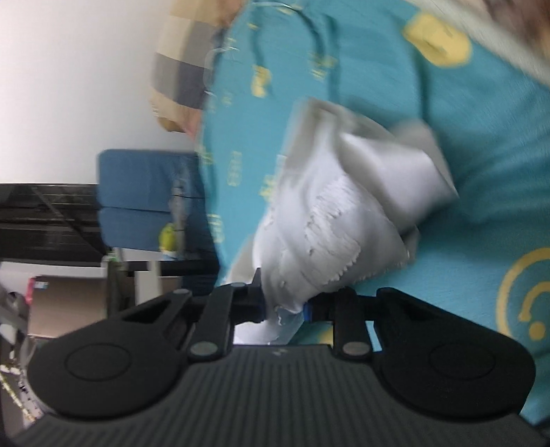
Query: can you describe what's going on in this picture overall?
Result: a black two-fingered gripper is reaching in over a teal patterned cloth and has hold of a crumpled white piece of fabric. the view is tilted, and the background on the left looks like a blurry, cluttered room with something blue in it.
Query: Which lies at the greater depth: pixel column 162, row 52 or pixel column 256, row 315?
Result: Pixel column 162, row 52.
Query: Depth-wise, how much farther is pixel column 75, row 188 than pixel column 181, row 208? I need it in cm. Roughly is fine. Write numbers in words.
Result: Nineteen centimetres.
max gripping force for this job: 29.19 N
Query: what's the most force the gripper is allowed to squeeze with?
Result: the gripping force is capped at 29.19 N.
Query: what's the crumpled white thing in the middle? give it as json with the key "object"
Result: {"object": "piece of white fabric"}
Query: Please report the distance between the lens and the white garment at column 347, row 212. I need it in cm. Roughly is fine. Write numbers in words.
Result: Nine centimetres.
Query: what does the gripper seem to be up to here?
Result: it looks like it's picking up or moving a piece of fabric.
